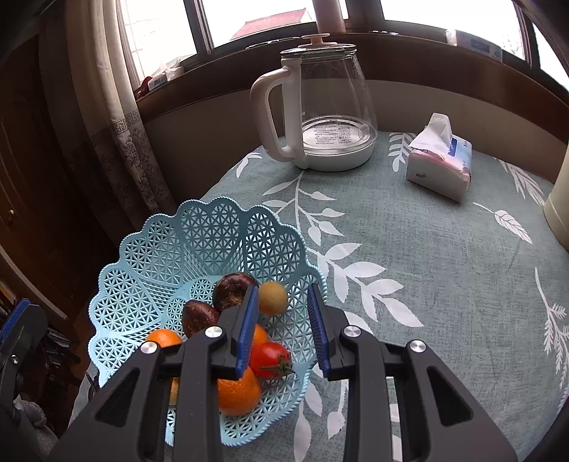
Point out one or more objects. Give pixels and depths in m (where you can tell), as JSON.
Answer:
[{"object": "oranges", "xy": [237, 391], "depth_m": 0.102}, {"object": "basket", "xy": [199, 235], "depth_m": 0.217}, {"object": "yellow-green fruit", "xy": [273, 297]}]

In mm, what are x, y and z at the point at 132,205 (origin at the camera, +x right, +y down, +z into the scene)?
(-725, -142, 875)

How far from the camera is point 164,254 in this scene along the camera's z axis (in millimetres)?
211

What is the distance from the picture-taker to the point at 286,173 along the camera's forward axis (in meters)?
0.33

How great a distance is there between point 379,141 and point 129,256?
0.43 meters

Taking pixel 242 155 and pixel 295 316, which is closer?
pixel 295 316

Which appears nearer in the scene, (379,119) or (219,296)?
(219,296)

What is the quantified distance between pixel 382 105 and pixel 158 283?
532 mm

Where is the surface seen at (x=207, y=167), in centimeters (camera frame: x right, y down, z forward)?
(-27.6, -24.8, 75.1)

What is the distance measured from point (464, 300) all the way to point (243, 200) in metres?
0.29

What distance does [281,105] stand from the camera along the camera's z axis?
49.0cm

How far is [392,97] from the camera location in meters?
0.37

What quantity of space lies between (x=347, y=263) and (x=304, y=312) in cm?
7.4

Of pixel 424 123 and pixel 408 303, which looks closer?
pixel 408 303

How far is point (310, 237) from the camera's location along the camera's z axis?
0.23 metres

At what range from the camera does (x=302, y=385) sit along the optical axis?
104 millimetres

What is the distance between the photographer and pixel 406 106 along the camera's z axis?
1.204ft

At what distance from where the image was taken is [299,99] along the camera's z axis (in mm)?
245
